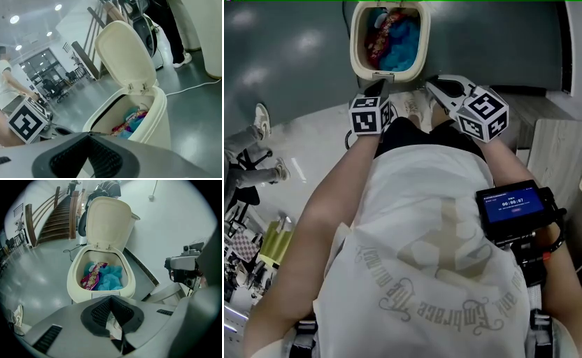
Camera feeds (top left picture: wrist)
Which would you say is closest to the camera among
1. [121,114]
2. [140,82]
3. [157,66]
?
[140,82]

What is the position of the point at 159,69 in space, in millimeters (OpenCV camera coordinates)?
(691, -268, 1219)

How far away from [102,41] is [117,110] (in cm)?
30.5

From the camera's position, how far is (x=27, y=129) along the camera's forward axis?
11.6 centimetres

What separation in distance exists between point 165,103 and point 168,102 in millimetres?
577

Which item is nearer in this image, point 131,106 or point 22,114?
point 22,114

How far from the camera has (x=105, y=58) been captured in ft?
1.160

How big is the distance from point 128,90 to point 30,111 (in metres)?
0.343

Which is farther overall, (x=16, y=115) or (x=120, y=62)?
(x=120, y=62)

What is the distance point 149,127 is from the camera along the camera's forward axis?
0.202 m

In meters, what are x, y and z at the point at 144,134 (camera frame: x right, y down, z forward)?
(0.079, 0.102, 0.192)

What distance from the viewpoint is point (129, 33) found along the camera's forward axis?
218mm

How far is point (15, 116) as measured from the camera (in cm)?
10.7

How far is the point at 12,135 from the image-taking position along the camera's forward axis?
101mm

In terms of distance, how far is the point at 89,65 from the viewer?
2.638 meters

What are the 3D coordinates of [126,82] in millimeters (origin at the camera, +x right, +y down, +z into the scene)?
(66, -25, 373)

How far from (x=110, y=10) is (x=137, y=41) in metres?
1.755

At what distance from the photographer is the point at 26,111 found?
0.121m

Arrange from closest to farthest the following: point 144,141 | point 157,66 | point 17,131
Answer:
point 17,131 → point 144,141 → point 157,66

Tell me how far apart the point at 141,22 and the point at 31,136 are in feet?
3.934

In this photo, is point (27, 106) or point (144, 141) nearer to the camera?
point (27, 106)

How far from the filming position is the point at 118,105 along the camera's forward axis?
1.362 feet

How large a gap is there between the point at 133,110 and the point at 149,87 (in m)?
0.165
